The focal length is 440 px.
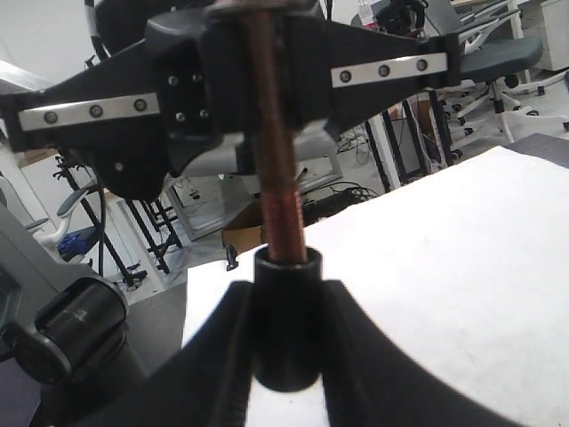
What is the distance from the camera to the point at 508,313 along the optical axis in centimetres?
42.6

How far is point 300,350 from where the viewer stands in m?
0.106

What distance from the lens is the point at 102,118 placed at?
15.4 cm

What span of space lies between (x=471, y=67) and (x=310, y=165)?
1.453m

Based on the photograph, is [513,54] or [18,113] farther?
[513,54]

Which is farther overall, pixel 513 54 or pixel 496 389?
pixel 513 54

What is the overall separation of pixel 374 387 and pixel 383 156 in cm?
202.7

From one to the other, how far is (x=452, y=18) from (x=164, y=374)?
2775mm

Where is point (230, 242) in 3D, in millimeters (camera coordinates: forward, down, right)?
(2205, 249, -276)

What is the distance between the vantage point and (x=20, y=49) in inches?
144.69

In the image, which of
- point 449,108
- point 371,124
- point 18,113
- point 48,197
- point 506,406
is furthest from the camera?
point 48,197

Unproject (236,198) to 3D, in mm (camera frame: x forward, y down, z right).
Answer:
(3454, 44, -384)

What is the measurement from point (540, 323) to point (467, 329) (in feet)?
0.206

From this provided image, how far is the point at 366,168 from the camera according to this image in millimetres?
2975

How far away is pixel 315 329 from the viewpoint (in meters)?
0.108

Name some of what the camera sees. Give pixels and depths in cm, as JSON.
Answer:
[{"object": "black sleeve", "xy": [287, 332], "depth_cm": 10.5}]

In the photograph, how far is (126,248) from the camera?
2861mm

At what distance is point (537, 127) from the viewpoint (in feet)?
8.358
